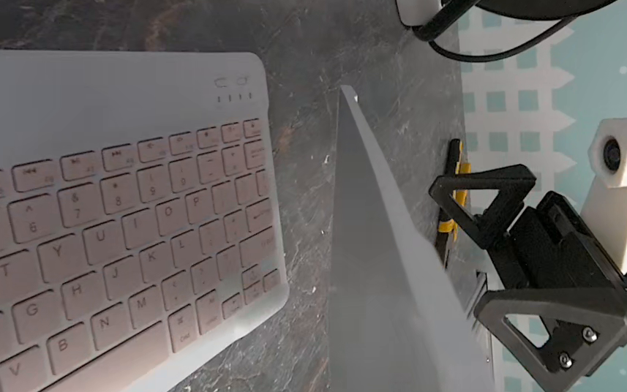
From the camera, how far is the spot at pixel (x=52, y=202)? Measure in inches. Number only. 8.6
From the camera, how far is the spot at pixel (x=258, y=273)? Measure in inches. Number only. 12.6
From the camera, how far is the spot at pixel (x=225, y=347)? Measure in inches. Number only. 12.4
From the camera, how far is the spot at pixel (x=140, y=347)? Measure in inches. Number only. 10.0
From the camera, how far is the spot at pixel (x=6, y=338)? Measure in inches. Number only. 8.2
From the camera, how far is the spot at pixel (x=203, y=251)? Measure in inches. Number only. 11.1
